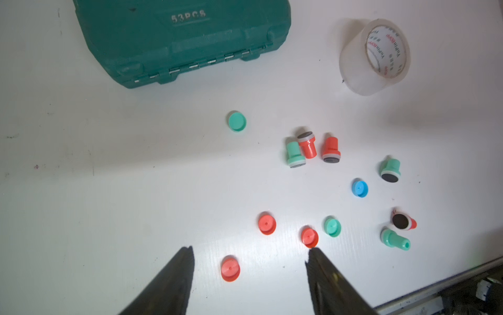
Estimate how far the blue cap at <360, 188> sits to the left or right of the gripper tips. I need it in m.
right by 0.187
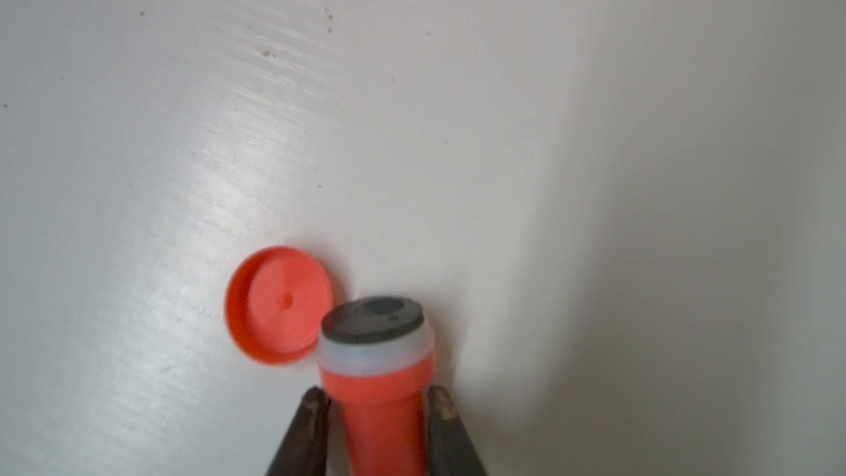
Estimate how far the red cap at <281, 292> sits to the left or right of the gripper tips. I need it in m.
left by 0.025
